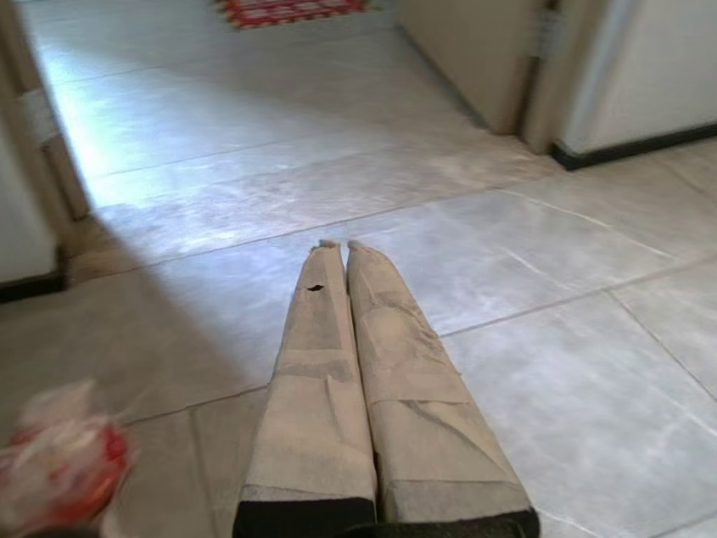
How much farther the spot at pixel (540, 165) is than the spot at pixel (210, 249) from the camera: 28.3 cm.
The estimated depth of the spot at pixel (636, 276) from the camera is 117.0 cm.
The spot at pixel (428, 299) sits 108.6 cm from the camera.
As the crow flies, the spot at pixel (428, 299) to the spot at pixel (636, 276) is 42.8 cm.
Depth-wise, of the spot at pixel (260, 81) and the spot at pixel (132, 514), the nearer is the spot at pixel (132, 514).
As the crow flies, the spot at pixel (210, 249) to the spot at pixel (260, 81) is 83.0 cm.
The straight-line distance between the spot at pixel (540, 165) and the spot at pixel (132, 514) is 120.8 cm.
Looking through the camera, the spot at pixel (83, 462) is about 70.7 cm away.
